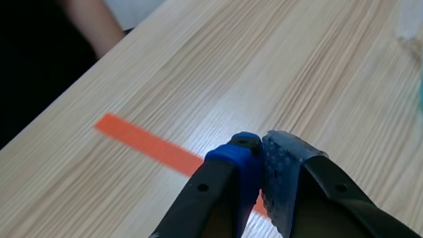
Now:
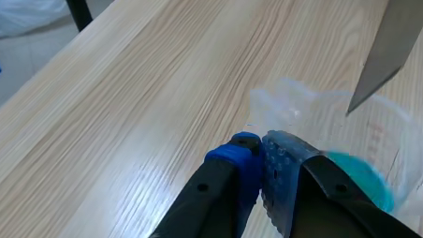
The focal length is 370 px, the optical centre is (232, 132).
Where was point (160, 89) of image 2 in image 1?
out of view
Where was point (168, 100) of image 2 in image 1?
[308, 4]
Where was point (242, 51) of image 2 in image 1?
out of view
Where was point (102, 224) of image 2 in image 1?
[257, 92]
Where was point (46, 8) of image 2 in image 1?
out of view
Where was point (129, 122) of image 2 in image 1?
[274, 19]
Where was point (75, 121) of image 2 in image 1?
[225, 17]
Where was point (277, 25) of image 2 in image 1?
out of view
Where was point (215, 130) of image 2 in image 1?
[355, 29]
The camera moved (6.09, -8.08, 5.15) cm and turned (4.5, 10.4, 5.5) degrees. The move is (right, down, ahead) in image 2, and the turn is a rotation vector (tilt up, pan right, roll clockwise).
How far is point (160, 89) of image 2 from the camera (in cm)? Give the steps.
In image 1: out of view, so can't triangulate
Depth by eye ≈ 38.4 cm
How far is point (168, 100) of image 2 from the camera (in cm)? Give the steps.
In image 1: (308, 4)
Lens distortion: small
Corrected for the turn = (308, 4) rotated by (-4.5, -10.4, -5.5) degrees = (228, 34)
Shift in y = 34 - 100 = -66 px
Pixels from centre = 34 - 132 = -98 px
Depth = (focal length · move down - pixels from centre · move ahead) / shift = (370 · (-8.08) - (-98) · 5.15) / (-66) = (-2989.6 - (-504.7)) / (-66) = -2484.9 / (-66) = 37.6 cm
